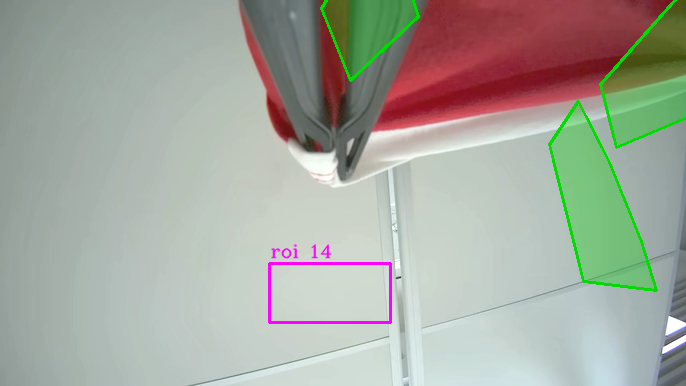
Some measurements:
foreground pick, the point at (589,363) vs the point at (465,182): the point at (465,182)
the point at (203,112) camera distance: 49 centimetres
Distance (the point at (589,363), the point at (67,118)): 141 centimetres
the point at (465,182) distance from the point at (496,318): 37 centimetres
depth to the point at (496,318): 68 centimetres
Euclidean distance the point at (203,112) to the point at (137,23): 18 centimetres
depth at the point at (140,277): 51 centimetres
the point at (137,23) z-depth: 44 centimetres
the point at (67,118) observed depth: 44 centimetres
